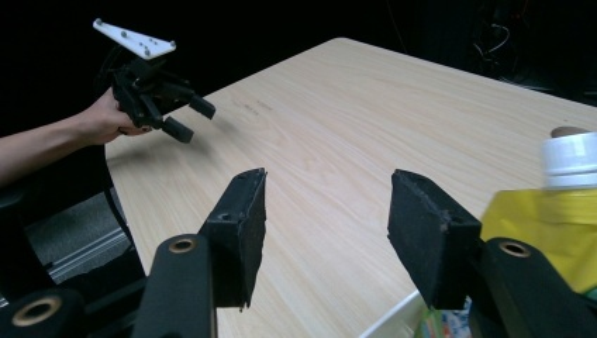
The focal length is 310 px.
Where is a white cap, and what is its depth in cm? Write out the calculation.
Location: (573, 161)
Edge pixels: (569, 136), (571, 187)
Apparent size = sqrt((571 - 569)**2 + (187 - 136)**2) = 51 px
True size ~ 2.0 cm
Distance = focal length * true size / apparent size = 310 * 2.0 / 51 = 12.2 cm
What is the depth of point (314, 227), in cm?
35.4
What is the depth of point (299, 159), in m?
0.448
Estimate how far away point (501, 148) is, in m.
0.399
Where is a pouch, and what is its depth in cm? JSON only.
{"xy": [542, 227], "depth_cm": 13.6}
